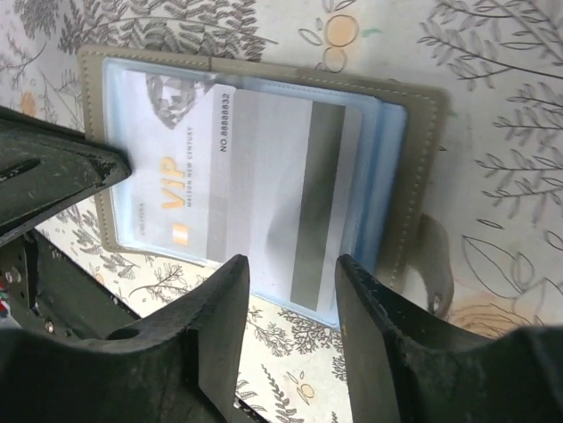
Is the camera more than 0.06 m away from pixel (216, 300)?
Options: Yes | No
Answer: Yes
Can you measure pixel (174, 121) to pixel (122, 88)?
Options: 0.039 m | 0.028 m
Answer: 0.028 m
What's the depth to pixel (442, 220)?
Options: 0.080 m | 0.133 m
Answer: 0.133 m
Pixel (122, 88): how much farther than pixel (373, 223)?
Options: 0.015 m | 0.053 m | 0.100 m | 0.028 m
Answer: 0.028 m
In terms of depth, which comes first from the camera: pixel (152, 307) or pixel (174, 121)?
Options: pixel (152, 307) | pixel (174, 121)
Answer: pixel (174, 121)
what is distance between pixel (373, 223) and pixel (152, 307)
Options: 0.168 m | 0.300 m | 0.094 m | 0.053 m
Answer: 0.168 m
